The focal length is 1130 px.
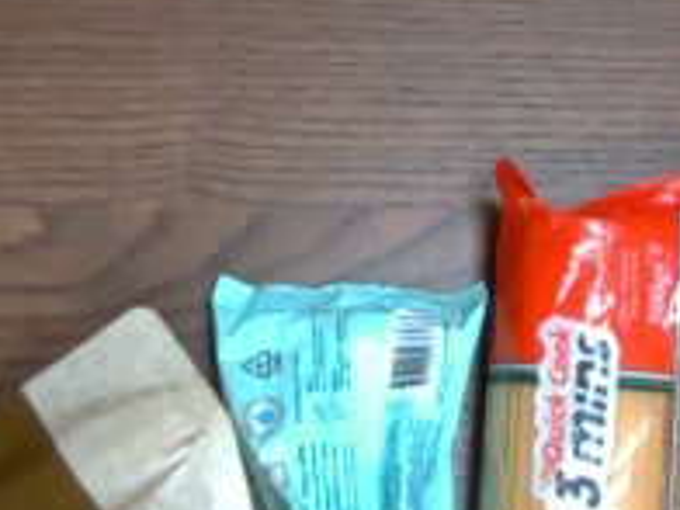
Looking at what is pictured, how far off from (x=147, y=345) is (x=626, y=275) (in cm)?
14.8

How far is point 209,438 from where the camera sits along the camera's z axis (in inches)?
13.09

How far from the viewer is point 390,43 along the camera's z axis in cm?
38.3

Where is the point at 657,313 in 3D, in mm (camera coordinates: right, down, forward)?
(95, 18, 331)

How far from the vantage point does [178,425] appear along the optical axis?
333 mm

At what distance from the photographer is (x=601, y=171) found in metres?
0.38

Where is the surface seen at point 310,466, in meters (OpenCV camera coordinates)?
(-0.008, 0.062, 0.326)

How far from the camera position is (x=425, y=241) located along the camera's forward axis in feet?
1.22

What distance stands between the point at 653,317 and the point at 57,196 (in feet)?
0.62

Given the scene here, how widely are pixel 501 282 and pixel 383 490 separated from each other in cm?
7.5

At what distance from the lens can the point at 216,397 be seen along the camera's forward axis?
0.35 meters

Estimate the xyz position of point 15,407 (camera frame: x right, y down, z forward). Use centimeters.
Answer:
(-9.6, 4.6, 34.3)

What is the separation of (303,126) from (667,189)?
0.389 feet

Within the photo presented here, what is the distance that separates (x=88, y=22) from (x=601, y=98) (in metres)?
0.17

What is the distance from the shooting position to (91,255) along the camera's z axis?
0.36m

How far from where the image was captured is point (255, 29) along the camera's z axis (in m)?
0.38

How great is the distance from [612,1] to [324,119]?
4.25 inches

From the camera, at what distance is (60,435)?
13.06 inches
